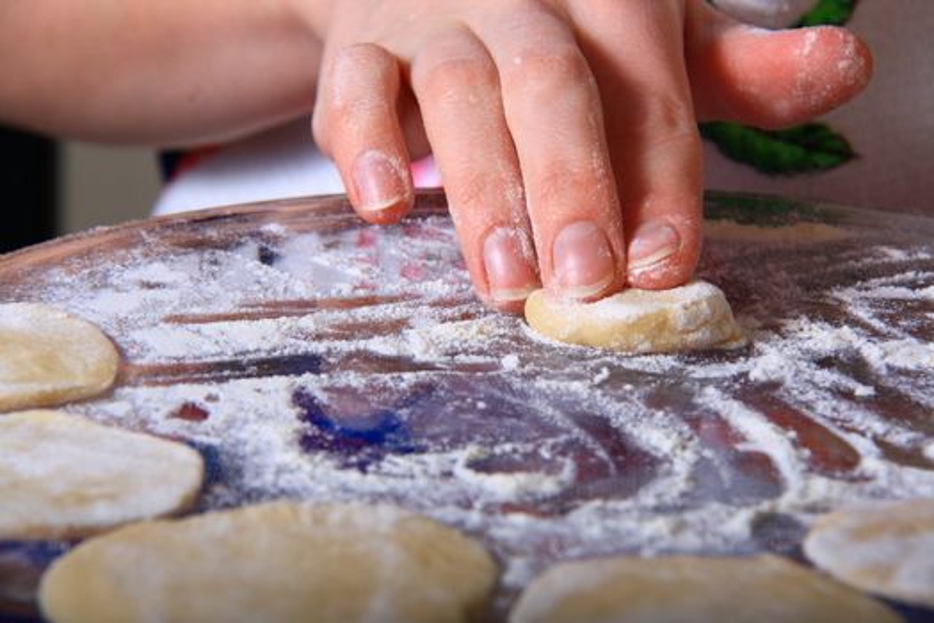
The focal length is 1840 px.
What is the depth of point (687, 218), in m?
0.378
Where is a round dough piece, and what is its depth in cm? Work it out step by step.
Location: (639, 319)
Edge pixels: (525, 317), (735, 321)
Span in pixels = √((735 − 525)² + (321 − 317)²) = 210 px
True span ≈ 4.1 cm
Distance = focal length × true span / span in pixels = 1840 × 4.1 / 210 = 35.9 cm
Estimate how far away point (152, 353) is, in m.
0.359
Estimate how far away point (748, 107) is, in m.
0.427
